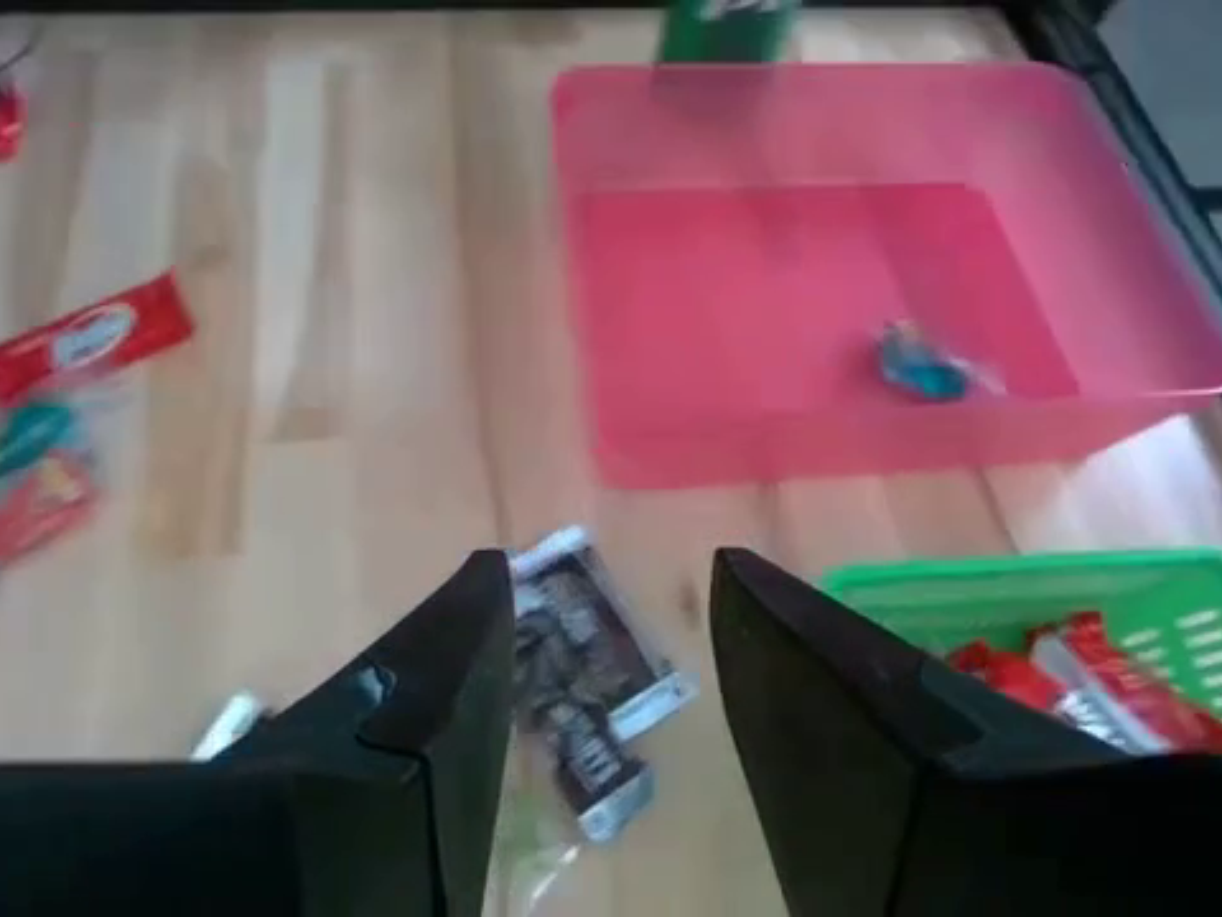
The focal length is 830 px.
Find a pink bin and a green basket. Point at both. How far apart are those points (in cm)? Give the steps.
Pink bin: at (808, 202), depth ≈ 42.8 cm
Green basket: at (1172, 599), depth ≈ 30.0 cm
Gap in the image plane ≈ 20.6 cm
Depth gap = 42.8 − 30.0 = 12.8 cm
Distance = √(gap in the image plane² + depth gap²) = √(20.6² + 12.8²) = 24.3 cm
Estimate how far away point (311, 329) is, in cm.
36.9
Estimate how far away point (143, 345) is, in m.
0.351
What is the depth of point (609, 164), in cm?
41.1
